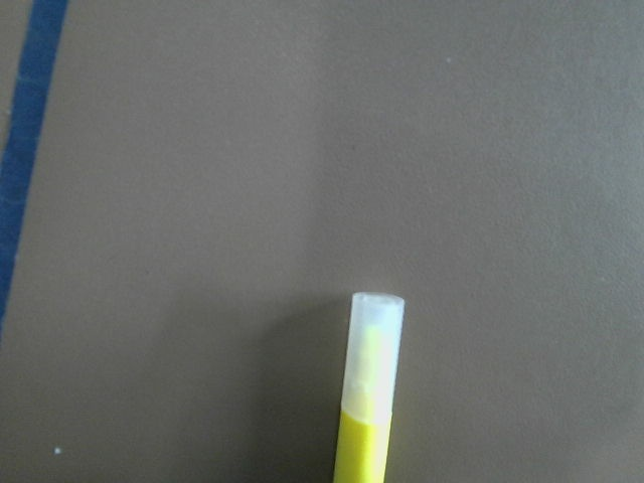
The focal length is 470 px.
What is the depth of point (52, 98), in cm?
13.6
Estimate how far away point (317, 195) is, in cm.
14.1
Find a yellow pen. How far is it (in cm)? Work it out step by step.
Pixel: (376, 312)
Opposite edges: (343, 386), (393, 391)
Size in the image = sqrt((393 - 343)^2 + (391 - 386)^2) = 50 px
Actual size: about 1.5 cm
Distance = focal length * actual size / size in the image = 470 * 1.5 / 50 = 14.1 cm
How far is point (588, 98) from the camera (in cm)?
14.0
